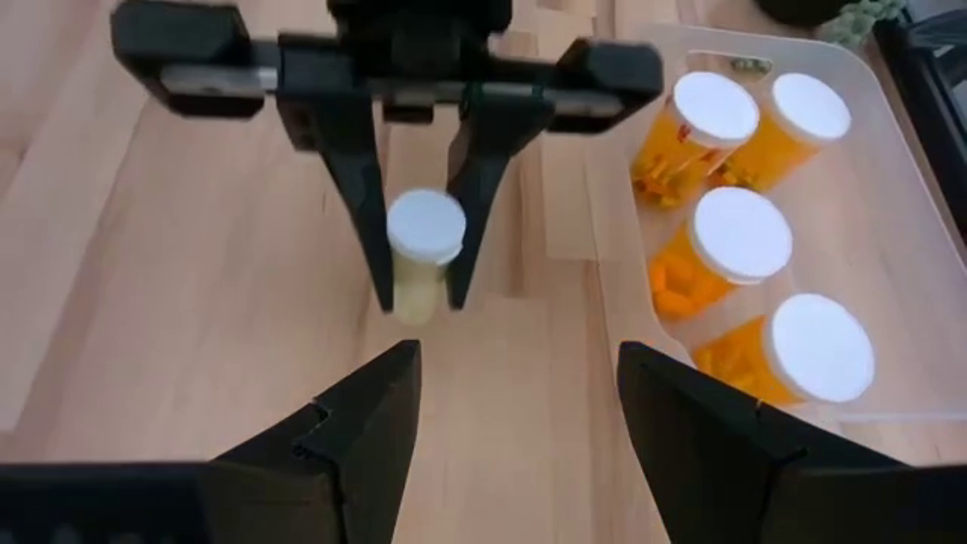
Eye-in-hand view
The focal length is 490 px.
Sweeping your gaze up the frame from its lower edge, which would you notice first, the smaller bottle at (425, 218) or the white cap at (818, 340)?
The white cap.
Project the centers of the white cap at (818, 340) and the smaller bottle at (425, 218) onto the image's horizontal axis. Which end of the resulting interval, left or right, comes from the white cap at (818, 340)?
Right.
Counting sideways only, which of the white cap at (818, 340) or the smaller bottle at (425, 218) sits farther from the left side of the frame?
The white cap.
